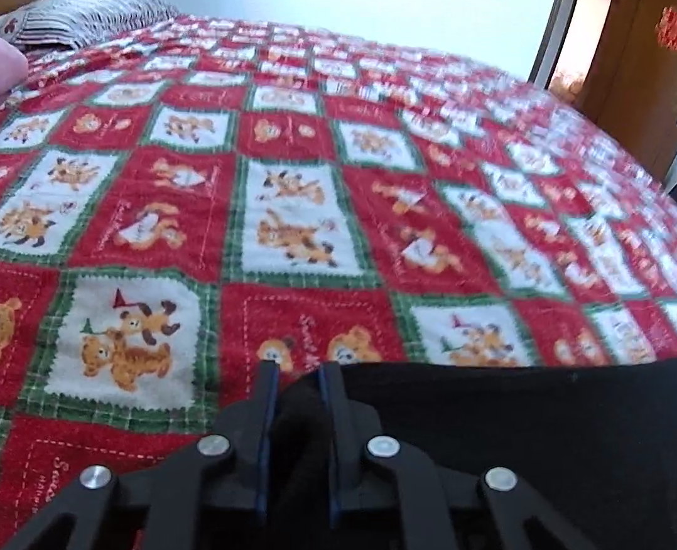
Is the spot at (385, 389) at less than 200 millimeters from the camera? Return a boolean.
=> true
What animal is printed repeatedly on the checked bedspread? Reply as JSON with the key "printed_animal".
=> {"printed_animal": "bear"}
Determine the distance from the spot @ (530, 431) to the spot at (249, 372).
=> about 125 millimeters
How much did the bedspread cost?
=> Can't tell from the photo.
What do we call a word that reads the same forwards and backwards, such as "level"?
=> A word that reads the same in both directions is called a palindrome.
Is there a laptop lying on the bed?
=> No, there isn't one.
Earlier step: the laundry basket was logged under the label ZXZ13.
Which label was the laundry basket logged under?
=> The laundry basket was logged under the label ZXZ13.
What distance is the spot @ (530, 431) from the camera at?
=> about 129 millimeters
